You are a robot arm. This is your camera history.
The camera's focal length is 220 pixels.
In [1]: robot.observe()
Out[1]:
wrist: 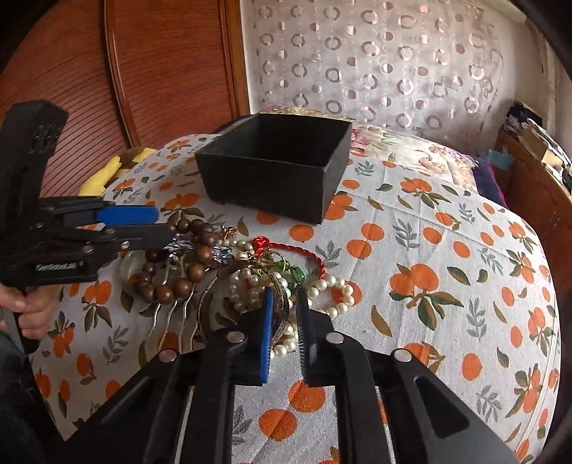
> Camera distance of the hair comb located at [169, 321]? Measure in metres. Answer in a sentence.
The camera sees the hair comb located at [169, 321] at a depth of 0.137 m.
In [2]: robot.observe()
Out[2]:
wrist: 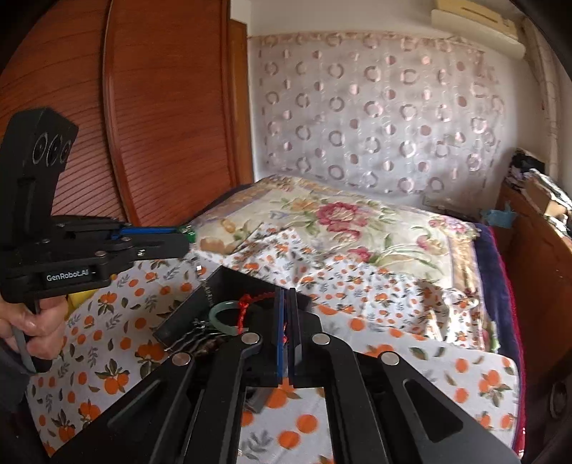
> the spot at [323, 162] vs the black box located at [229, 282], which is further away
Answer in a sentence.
Given the spot at [323, 162] and the black box located at [229, 282], the farther one from the lens is the spot at [323, 162].
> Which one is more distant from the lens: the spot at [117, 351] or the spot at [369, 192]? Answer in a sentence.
In this photo, of the spot at [117, 351] and the spot at [369, 192], the more distant one is the spot at [369, 192].
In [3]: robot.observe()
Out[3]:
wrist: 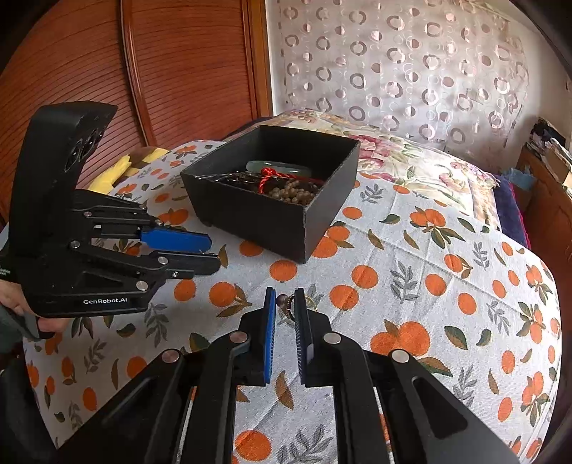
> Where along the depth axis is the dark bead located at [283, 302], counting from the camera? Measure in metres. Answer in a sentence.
Relative to the camera, the dark bead located at [283, 302] sits at a depth of 0.149 m.
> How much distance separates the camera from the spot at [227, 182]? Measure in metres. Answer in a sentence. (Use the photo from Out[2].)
From where the picture was taken, the spot at [227, 182] is about 1.285 m away.
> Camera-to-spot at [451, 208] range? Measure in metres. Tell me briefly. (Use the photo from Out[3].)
The spot at [451, 208] sits 0.203 m from the camera.
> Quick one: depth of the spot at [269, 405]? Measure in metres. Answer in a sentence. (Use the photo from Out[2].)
The distance between the lens and the spot at [269, 405] is 0.175 m.
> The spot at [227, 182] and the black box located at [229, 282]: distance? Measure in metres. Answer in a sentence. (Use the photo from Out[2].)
The straight-line distance between the spot at [227, 182] and the black box located at [229, 282] is 1.127 m.
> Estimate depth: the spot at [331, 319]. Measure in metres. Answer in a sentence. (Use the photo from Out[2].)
The distance between the lens and the spot at [331, 319] is 0.262 m.
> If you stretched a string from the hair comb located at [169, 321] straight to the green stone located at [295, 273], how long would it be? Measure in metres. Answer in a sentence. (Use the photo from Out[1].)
The straight-line distance between the hair comb located at [169, 321] and the green stone located at [295, 273] is 0.099 m.
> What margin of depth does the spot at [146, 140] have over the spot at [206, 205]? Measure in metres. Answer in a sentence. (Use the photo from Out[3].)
The range offset of the spot at [146, 140] beyond the spot at [206, 205] is 0.518 m.
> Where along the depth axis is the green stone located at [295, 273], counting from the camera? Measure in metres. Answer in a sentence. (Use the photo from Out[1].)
From the lens, the green stone located at [295, 273] is about 0.148 m away.
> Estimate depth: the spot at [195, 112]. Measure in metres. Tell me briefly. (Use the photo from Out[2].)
The depth of the spot at [195, 112] is 0.901 m.
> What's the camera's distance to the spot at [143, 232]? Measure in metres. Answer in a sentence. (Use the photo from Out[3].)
The spot at [143, 232] appears at a camera distance of 0.142 m.
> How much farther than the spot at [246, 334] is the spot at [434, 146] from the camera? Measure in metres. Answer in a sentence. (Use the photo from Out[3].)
The spot at [434, 146] sits deeper in the scene than the spot at [246, 334], by 1.395 m.
